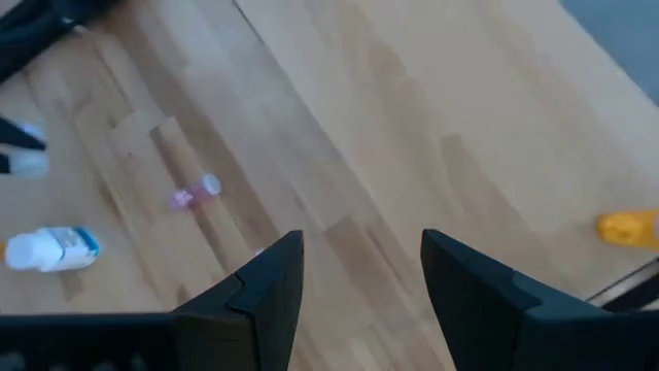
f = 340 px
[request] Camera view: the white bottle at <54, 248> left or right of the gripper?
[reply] Left.
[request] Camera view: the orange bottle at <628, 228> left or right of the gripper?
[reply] Right.
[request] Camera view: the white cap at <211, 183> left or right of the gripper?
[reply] Left.
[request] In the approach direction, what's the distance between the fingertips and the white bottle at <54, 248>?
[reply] Approximately 23.8 cm.
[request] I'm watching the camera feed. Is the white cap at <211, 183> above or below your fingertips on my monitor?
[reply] Above.
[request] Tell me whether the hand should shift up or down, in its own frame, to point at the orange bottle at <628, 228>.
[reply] Down.
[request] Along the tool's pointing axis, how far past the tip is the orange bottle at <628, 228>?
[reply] Approximately 8.8 cm.
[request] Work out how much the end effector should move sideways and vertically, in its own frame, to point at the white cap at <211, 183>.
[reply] Left: 16.7 cm, then down: 8.7 cm.
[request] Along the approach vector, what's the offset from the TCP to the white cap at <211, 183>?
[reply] Approximately 29.4 cm.
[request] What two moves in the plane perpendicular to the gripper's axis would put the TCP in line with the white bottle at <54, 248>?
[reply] Left: 34.0 cm, then down: 14.7 cm.
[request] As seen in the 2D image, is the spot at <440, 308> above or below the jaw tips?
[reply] Below.
